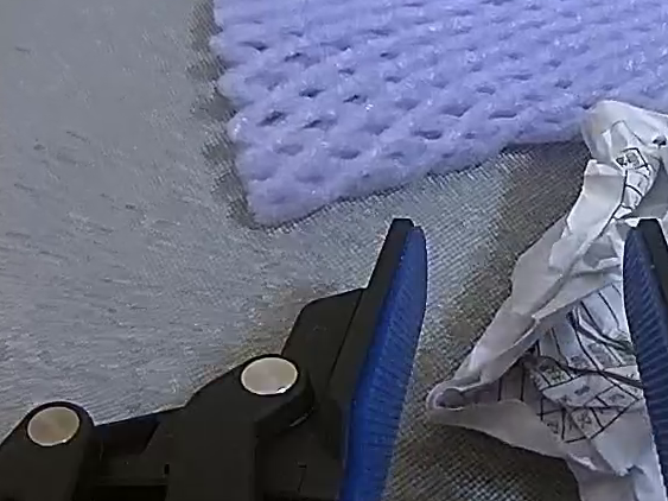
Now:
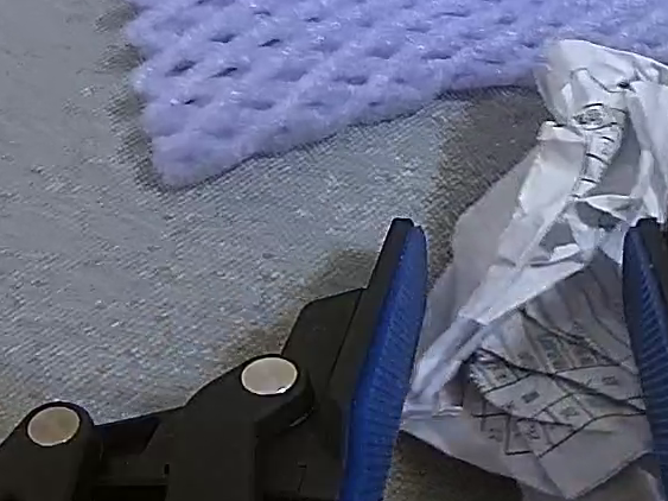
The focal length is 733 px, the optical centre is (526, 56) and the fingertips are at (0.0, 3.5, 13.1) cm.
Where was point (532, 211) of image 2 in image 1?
[577, 229]
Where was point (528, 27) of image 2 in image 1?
[583, 90]
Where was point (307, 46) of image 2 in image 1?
[387, 103]
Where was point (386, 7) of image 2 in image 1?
[456, 70]
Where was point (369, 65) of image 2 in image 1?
[443, 122]
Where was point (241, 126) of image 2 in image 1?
[330, 173]
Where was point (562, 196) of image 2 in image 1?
[603, 218]
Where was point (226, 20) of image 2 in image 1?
[313, 77]
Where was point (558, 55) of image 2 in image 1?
[603, 111]
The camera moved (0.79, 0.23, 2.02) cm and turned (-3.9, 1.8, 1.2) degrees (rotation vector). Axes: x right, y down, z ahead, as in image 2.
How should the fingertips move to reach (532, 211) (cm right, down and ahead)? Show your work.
Match in image 1: (577, 229)
Lens distortion: too large to triangulate
Depth by eye ≈ 11.5 cm
Right of the camera = (x − centre x) × depth / focal length = (532 − 526) × 11.5 / 733 = 0.1 cm
Down from the camera = (y − centre y) × depth / focal length = (211 − 56) × 11.5 / 733 = 2.4 cm
From the fingertips = (right, down, depth) − fingertips = (0.1, 2.4, 11.5) − (0.0, 3.5, 13.1) = (0.1, -1.1, -1.6) cm
Would the fingertips close on that exact spot? maybe
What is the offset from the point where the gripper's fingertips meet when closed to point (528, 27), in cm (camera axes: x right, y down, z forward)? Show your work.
Match in image 1: (583, 90)
Lens distortion: small
Corrected for the turn = (583, 90) rotated by (3.9, -1.8, -1.2) degrees = (560, 39)
Shift in x = 560 − 528 = 32 px
Pixels from centre = 560 − 526 = 34 px
Depth = (focal length × move right − pixels from centre × move ahead) / shift = (733 × 0.79 − 34 × 2.02) / 32 = (579.07 − 68.68) / 32 = 510.39 / 32 = 15.9 cm
Right of the camera = (x − centre x) × depth / focal length = (528 − 526) × 15.9 / 733 = 0.0 cm
Down from the camera = (y − centre y) × depth / focal length = (27 − 56) × 15.9 / 733 = -0.6 cm
From the fingertips = (right, down, depth) − fingertips = (0.0, -0.6, 15.9) − (0.0, 3.5, 13.1) = (0.0, -4.1, 2.8) cm
Would the fingertips close on that exact spot? no
